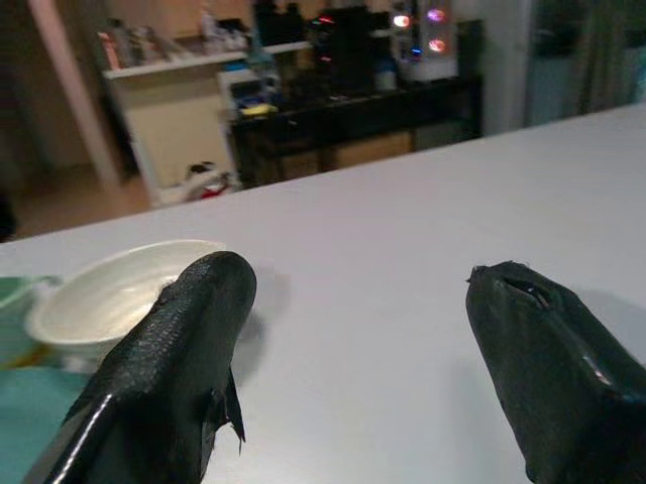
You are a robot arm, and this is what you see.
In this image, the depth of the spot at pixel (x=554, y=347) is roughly 7 cm.
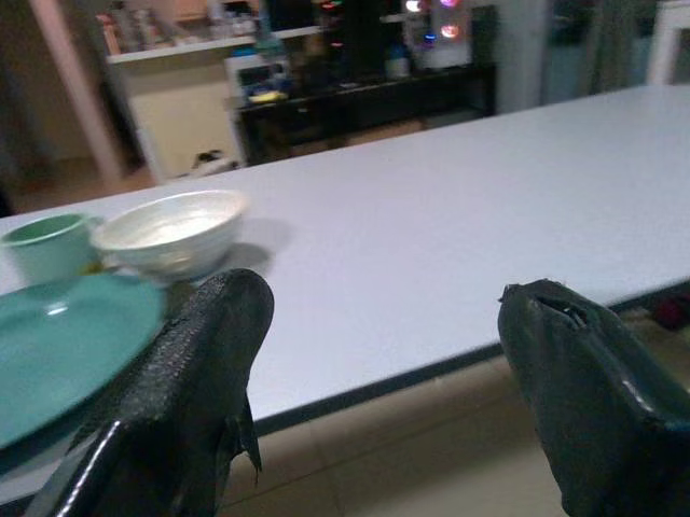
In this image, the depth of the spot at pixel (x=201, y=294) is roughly 8 cm.
